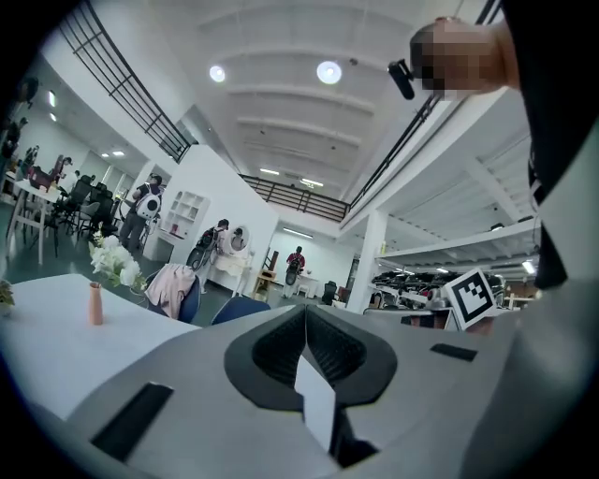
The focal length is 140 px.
**Question:** Is the surface at (235, 212) more in the foreground than the surface at (331, 144)?
**Answer:** Yes

**Question:** Is the surface at (383, 138) more in the foreground than the surface at (244, 156)?
**Answer:** Yes

**Question:** Is the surface at (357, 279) more in the foreground than the surface at (210, 126)?
**Answer:** Yes

**Question:** What's the distance to the surface at (317, 123) from the camera position in meters?
**Answer:** Around 4.36 meters

**Question:** Roughly how far is the surface at (383, 138) from the surface at (317, 123) in the actual scene in meters?
**Answer:** Around 2.43 meters

